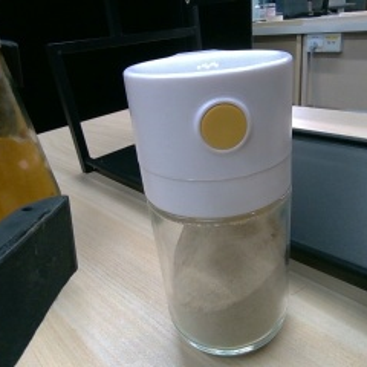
Prompt: Please report the distance between the lens and the yellow button at column 224, row 127. (in mm) Reply in plain English.
Response: Approximately 111 millimeters.

Prompt: Any idea how far the spot at column 266, row 308 is from the yellow button at column 224, row 127, in mm? Reply in plain English.
Response: Just about 97 millimeters.

Prompt: For the spot at column 265, row 92 and the spot at column 353, row 56, whose distance to the camera is larger? Reply in plain English.
Response: The spot at column 353, row 56 is further.

Prompt: What depth does the camera see the spot at column 365, row 100 at, in mm? Reply in plain English.
Response: The depth is 1430 millimeters.

